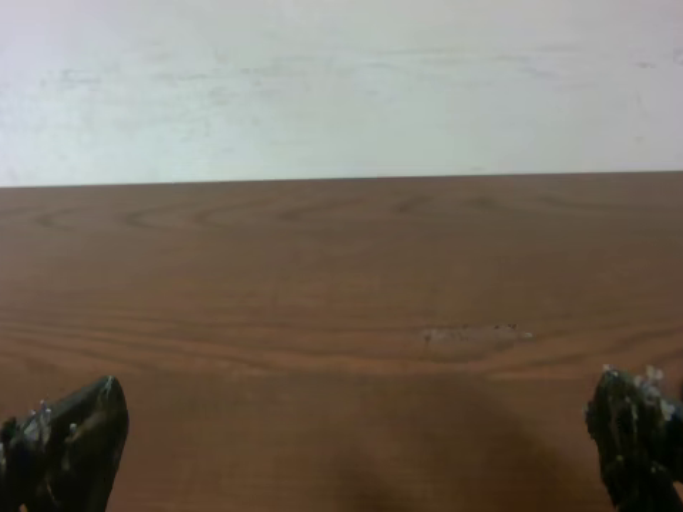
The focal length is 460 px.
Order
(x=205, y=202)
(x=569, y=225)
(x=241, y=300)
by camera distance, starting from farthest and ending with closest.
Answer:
(x=205, y=202) → (x=569, y=225) → (x=241, y=300)

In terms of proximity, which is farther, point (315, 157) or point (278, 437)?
point (315, 157)

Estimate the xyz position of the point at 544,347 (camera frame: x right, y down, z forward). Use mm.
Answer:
(149, 67, 335)

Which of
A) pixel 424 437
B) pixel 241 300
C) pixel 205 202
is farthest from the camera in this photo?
pixel 205 202

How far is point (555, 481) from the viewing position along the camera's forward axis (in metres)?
0.250

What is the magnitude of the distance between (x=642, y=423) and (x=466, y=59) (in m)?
0.517

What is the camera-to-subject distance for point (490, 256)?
438 mm

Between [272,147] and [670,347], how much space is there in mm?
469

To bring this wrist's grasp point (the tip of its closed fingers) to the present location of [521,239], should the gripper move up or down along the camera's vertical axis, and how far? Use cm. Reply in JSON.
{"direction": "up", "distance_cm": 5.1}

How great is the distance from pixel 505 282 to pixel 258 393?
22.9 cm

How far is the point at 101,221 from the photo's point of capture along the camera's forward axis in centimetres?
55.6

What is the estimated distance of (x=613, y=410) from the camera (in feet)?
0.281

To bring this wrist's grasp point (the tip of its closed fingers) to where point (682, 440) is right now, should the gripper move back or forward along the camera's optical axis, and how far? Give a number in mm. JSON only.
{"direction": "back", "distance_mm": 26}

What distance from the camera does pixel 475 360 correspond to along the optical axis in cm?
32.8

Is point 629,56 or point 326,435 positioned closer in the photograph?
point 326,435

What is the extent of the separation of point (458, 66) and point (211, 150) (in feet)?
1.061

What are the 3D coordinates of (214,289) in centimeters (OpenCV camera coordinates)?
(-11.5, 3.0, 42.2)

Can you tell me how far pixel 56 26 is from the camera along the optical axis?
54.1 centimetres

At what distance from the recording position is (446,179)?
0.587 m

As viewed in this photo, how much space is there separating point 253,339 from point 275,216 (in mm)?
203

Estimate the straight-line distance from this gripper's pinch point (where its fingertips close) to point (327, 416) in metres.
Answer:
0.214

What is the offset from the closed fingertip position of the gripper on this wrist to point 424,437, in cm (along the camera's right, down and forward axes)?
(4.9, 7.5, 18.4)

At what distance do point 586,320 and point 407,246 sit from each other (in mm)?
175

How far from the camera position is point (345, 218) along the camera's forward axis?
0.519 metres

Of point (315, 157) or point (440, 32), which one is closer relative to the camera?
point (440, 32)

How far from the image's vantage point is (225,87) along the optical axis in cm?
55.9

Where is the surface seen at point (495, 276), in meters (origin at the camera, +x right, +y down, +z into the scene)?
(0.138, 0.018, 0.411)
